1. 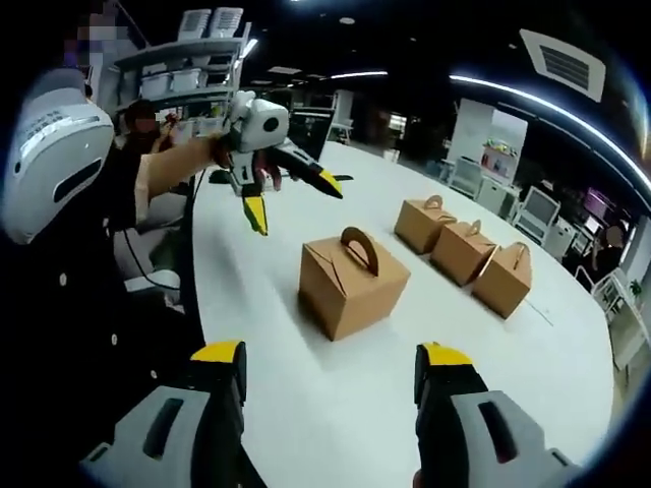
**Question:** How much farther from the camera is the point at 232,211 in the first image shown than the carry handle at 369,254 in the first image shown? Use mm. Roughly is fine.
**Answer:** 238

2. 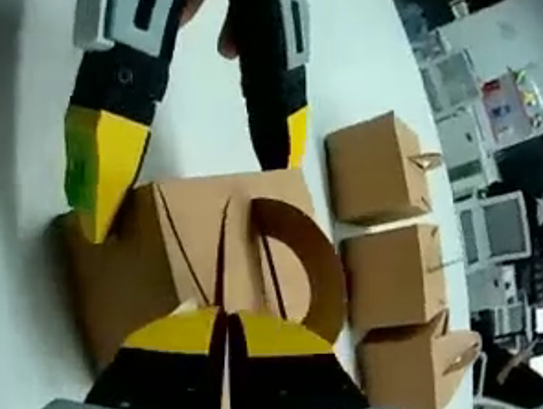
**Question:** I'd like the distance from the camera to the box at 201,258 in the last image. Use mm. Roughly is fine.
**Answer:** 132

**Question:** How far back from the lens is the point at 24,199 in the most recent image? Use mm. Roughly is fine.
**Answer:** 156

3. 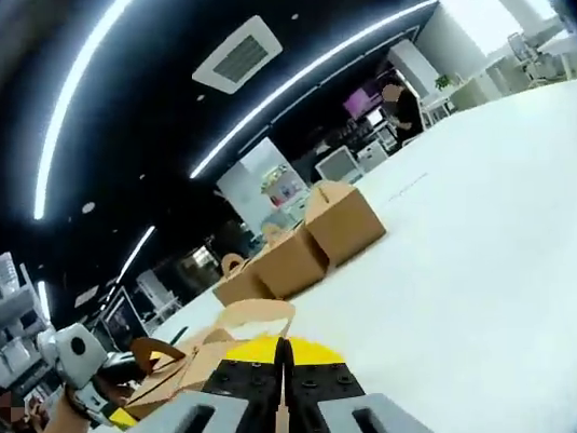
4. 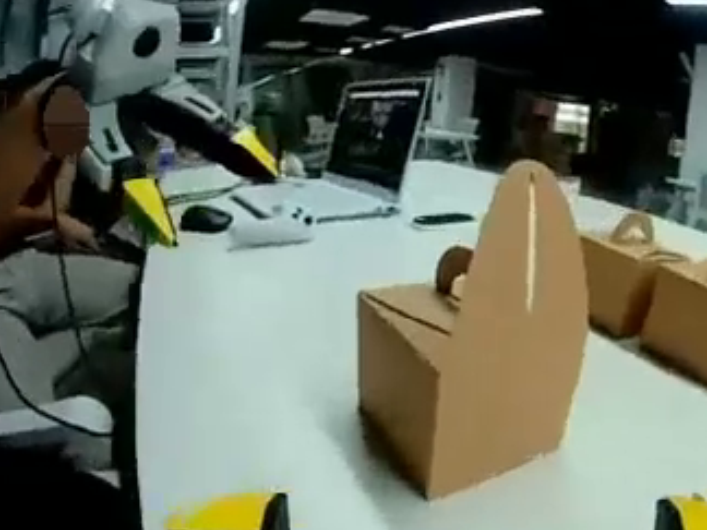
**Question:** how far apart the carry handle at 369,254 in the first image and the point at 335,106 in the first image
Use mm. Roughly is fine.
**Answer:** 5835

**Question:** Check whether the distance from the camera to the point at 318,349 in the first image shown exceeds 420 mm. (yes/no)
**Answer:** No

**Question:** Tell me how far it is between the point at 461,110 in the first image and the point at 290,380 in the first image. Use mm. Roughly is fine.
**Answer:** 6014

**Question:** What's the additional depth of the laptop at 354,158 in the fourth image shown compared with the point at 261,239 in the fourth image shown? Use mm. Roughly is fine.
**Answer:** 369

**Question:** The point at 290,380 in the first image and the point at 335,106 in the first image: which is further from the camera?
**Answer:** point at 335,106 in the first image

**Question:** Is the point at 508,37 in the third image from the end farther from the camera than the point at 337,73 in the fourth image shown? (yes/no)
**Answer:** No

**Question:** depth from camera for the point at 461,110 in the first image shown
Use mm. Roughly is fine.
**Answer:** 3794

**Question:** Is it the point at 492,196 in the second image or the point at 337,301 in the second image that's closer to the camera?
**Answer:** point at 337,301 in the second image

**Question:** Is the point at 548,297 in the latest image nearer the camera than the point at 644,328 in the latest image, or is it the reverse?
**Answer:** point at 548,297 in the latest image

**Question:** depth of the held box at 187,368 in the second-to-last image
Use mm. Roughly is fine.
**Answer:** 133

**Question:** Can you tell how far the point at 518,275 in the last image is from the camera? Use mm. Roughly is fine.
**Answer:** 194

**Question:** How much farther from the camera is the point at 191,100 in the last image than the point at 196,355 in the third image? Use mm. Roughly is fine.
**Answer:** 183

